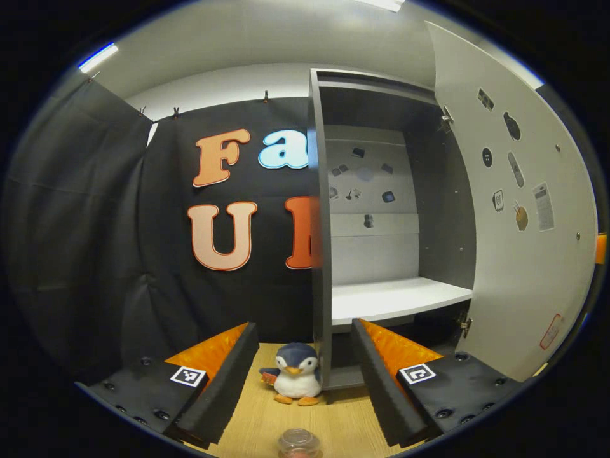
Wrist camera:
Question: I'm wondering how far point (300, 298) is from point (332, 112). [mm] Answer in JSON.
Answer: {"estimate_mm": 766}

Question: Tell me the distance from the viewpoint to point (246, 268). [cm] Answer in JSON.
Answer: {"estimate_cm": 77.1}

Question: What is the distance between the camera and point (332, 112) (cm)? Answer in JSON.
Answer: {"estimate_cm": 54.1}

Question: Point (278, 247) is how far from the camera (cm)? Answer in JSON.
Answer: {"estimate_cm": 77.4}

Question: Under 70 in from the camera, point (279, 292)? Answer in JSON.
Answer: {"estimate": true}

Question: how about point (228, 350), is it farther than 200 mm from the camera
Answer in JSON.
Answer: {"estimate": false}

